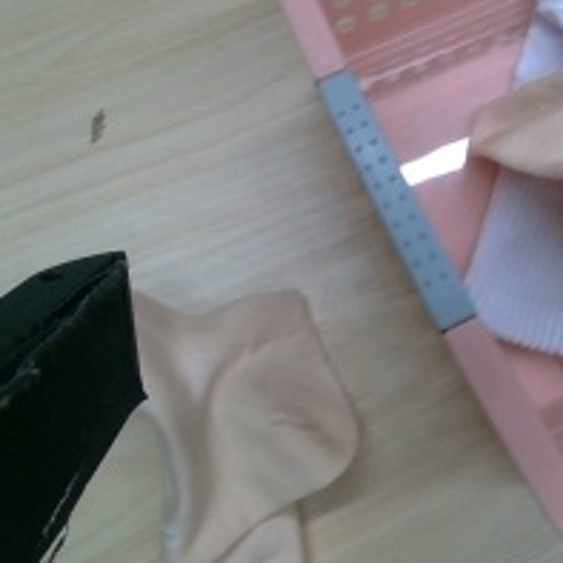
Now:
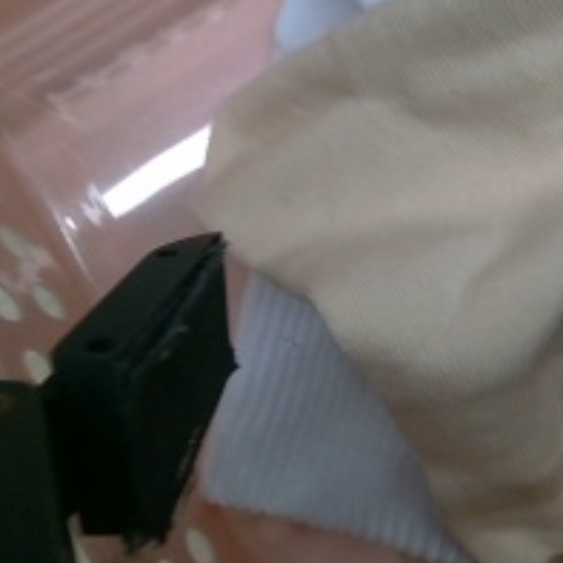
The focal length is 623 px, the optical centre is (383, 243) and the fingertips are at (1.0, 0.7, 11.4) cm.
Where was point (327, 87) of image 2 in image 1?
out of view
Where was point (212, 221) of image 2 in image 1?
[498, 152]
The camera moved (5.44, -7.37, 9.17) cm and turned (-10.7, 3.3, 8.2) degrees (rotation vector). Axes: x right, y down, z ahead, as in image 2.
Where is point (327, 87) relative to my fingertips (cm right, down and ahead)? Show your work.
In image 1: out of view, so can't triangulate
Depth: about 11.9 cm
Right of the camera = (x - centre x) * depth / focal length = (327 - 383) * 11.9 / 623 = -1.1 cm
Down from the camera = (y - centre y) * depth / focal length = (87 - 243) * 11.9 / 623 = -3.0 cm
From the fingertips = (right, down, depth) - fingertips = (-1.1, -3.0, 11.9) - (1.0, 0.7, 11.4) = (-2.1, -3.7, 0.5) cm
Would closing now pinch that exact spot? no
